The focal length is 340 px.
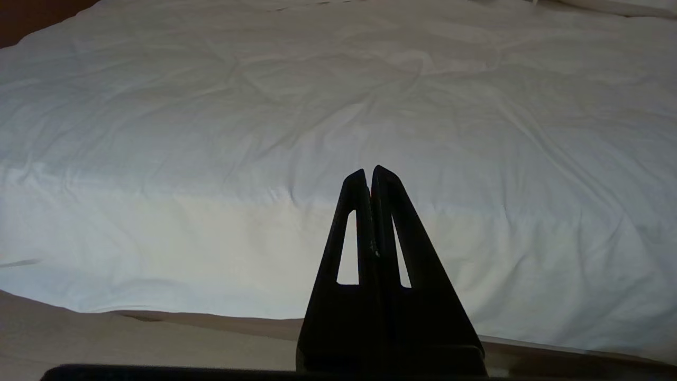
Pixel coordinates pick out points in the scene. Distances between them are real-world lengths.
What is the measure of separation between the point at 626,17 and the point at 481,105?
525 mm

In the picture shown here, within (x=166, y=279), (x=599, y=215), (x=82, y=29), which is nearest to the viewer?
(x=599, y=215)

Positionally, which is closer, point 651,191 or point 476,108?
point 651,191

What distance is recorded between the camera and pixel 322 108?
0.452 metres

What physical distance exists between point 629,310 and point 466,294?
0.180 meters

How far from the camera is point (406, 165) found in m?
0.386

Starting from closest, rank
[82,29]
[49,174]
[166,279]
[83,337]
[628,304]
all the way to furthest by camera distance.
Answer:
[628,304]
[49,174]
[166,279]
[82,29]
[83,337]

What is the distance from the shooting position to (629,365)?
0.471 meters

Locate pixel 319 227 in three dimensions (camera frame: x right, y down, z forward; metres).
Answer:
(-0.024, 0.037, 0.391)

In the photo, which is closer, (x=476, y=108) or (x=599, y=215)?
(x=599, y=215)

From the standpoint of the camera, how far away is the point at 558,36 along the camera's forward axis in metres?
0.622

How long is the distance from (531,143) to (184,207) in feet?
1.349

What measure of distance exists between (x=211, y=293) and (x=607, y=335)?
1.741 ft

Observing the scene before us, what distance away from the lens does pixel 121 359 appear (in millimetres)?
791

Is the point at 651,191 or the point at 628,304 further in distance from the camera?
the point at 628,304

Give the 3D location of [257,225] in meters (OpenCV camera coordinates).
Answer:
(-0.097, 0.037, 0.403)

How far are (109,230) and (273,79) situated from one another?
31.2cm

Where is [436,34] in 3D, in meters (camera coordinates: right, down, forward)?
(0.180, -0.301, 0.649)

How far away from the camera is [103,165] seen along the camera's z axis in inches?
16.43

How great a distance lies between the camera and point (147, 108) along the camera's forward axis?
0.470 m

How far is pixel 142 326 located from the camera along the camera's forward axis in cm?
83.5

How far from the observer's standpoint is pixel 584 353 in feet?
1.545

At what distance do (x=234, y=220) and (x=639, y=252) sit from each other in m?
0.432
